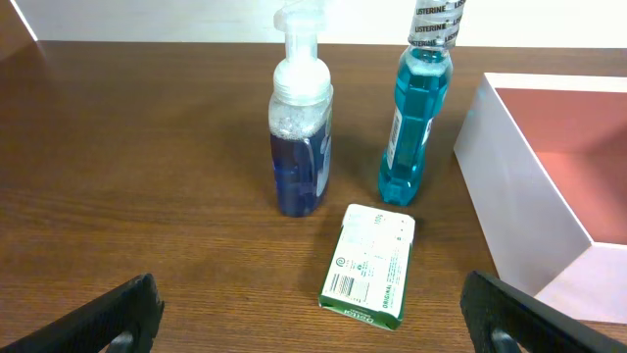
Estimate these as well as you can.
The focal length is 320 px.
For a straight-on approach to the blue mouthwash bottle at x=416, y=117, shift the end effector 8 cm right and 1 cm up.
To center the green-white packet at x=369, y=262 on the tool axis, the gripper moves 4 cm right and 9 cm down.
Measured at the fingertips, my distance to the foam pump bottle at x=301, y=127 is 15 cm.
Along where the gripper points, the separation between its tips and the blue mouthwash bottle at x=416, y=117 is 16 cm.
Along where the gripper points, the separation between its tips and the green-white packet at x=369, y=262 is 11 cm.
